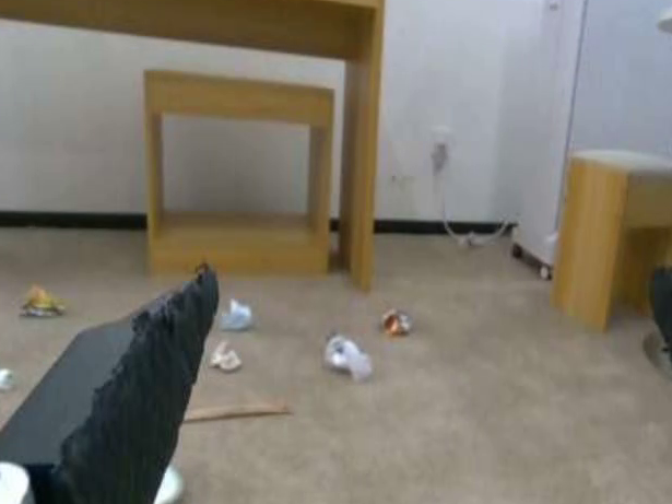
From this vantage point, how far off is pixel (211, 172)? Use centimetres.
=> Estimated at 217.4 centimetres.
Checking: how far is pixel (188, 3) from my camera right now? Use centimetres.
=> 177.9 centimetres from the camera.
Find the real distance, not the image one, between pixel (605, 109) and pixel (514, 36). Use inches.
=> About 24.1 inches, straight-line.
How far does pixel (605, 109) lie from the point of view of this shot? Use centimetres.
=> Maybe 182.6 centimetres.
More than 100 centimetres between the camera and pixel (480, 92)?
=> yep
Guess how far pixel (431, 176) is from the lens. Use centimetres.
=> About 236.7 centimetres.
